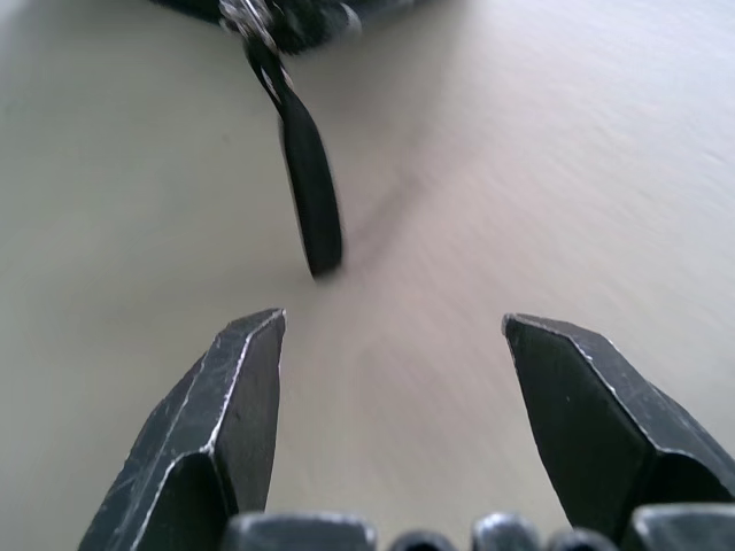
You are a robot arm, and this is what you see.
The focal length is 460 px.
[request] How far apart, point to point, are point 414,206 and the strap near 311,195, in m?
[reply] Estimated: 0.033 meters.
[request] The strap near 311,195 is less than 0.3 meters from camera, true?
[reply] yep
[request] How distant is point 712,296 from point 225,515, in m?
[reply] About 0.121 meters, straight-line.
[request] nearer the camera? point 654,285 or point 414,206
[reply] Point 654,285, it seems.
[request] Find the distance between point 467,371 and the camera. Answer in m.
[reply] 0.117 meters, roughly.
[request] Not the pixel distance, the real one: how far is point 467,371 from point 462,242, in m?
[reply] Roughly 0.037 meters.
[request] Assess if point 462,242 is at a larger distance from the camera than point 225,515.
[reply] yep
